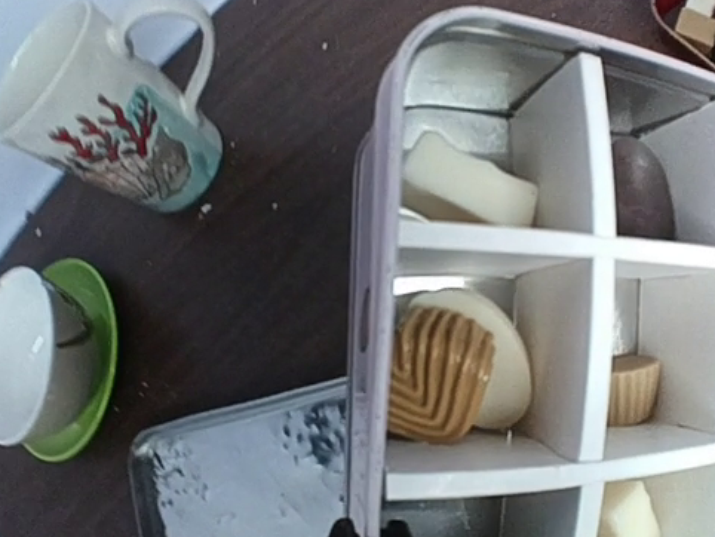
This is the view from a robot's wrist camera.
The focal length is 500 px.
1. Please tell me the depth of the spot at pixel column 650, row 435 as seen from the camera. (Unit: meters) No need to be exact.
0.11 m.
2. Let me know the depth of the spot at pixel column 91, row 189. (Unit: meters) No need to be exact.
0.39 m.
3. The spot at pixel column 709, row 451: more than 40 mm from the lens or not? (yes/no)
Yes.
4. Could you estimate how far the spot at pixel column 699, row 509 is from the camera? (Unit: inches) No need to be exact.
4 in.
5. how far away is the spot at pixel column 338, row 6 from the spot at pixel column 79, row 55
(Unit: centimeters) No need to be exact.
20 cm.
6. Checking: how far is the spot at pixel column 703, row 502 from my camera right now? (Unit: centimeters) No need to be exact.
10 cm.
